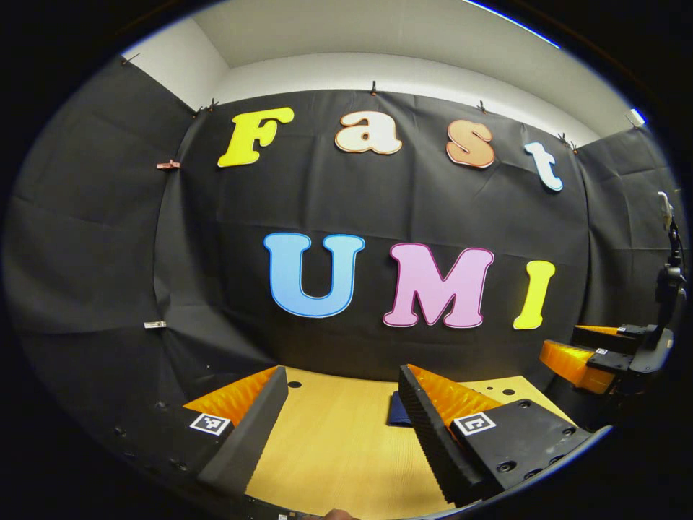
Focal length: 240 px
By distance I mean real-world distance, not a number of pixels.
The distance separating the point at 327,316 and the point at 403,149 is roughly 29.5 inches.
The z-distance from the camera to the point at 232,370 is 34.9 inches.
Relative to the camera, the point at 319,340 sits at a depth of 32.4 inches.
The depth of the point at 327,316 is 31.5 inches.
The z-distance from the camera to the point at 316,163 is 31.0 inches.
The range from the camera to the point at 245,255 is 32.5 inches.
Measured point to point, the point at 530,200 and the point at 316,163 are 33.8 inches apart.
